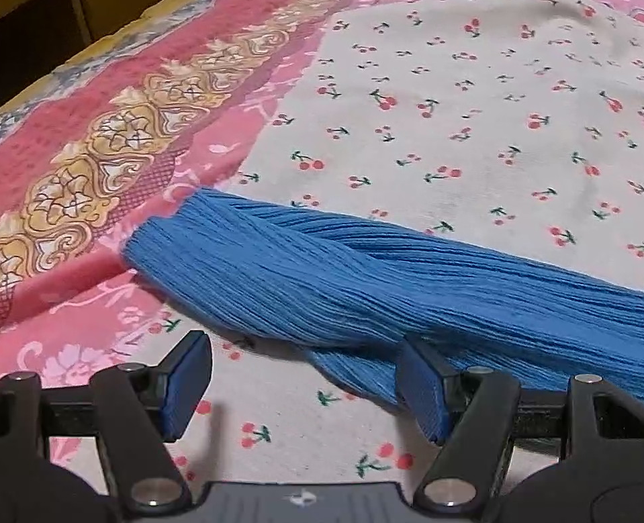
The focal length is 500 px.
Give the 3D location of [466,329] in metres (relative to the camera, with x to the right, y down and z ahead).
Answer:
(0.048, 0.023, 0.161)

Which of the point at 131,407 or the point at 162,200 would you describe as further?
the point at 162,200

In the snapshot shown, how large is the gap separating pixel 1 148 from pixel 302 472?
0.38 metres

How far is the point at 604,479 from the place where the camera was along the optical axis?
59mm

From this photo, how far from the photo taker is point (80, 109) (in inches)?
15.14

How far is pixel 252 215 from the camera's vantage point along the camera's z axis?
235mm

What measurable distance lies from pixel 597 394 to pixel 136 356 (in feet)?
0.59

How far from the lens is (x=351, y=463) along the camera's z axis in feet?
0.53

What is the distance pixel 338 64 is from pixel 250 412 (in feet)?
0.91

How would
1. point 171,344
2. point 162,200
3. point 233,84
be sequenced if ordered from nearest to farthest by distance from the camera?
point 171,344 < point 162,200 < point 233,84

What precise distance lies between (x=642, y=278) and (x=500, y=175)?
9.2 centimetres

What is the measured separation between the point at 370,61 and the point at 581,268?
237 mm

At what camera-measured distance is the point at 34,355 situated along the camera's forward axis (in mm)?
209

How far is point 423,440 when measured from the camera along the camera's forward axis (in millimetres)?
162

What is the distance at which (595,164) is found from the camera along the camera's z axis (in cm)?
24.2

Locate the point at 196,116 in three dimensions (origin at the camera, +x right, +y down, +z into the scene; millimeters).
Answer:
(-89, -103, 338)

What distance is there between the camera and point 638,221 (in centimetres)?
21.3

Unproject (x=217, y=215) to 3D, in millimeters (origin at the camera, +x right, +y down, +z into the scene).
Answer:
(-49, -21, 234)

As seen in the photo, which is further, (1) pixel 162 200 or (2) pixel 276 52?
(2) pixel 276 52

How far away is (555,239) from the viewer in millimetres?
211

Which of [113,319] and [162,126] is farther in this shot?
[162,126]

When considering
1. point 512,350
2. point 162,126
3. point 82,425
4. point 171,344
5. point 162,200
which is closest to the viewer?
point 82,425

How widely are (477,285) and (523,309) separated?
22 millimetres
